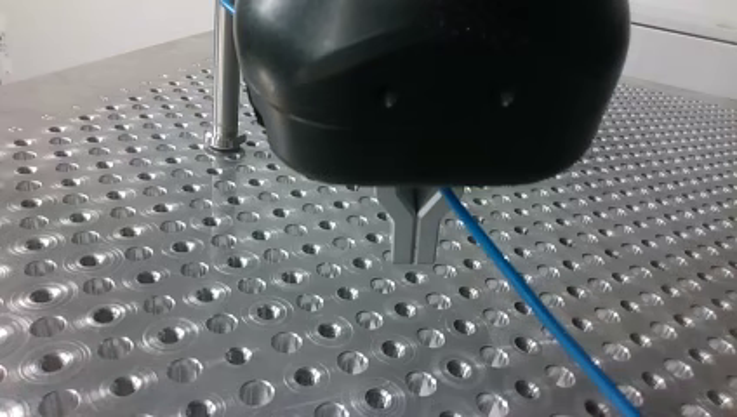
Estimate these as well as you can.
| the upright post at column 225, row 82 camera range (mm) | 246 |
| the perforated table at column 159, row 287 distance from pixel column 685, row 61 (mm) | 1116 |
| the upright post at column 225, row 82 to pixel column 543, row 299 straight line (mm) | 169 |
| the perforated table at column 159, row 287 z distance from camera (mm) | 165 |
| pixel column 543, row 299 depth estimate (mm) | 194 |
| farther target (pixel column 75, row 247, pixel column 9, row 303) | pixel column 75, row 247 |
